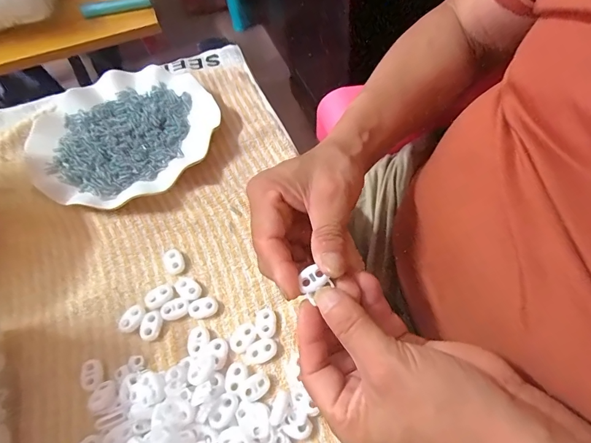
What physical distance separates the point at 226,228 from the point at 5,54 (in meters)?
0.44

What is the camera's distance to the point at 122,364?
28.6 centimetres

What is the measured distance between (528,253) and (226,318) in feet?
0.71

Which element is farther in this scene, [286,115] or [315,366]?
[286,115]

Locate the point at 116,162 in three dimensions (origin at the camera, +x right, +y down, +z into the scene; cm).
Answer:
(-17.3, -5.7, 37.2)

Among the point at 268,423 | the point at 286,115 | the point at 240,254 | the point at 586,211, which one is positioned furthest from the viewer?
the point at 286,115

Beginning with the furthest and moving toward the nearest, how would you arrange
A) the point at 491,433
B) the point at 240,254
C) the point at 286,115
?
1. the point at 286,115
2. the point at 240,254
3. the point at 491,433

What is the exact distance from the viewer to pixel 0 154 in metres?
0.41

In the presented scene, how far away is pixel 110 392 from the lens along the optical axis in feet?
0.89

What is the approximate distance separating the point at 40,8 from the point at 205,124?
1.118 feet

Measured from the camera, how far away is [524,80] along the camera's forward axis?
250 millimetres

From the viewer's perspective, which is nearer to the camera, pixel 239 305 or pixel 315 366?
pixel 315 366

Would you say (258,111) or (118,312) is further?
(258,111)

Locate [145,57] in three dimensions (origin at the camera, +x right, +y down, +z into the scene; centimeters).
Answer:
(-45.8, -49.8, 117.0)

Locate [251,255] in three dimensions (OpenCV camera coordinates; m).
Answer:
(-0.037, 0.029, 0.326)

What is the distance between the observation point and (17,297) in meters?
0.33

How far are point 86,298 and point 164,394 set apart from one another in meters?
0.11

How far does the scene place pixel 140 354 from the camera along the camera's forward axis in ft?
0.95

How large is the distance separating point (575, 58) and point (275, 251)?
21.4 cm

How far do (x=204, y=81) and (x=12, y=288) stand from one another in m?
0.28

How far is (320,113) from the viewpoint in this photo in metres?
0.44

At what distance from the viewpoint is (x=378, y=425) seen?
0.20m

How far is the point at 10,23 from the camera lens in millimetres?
525
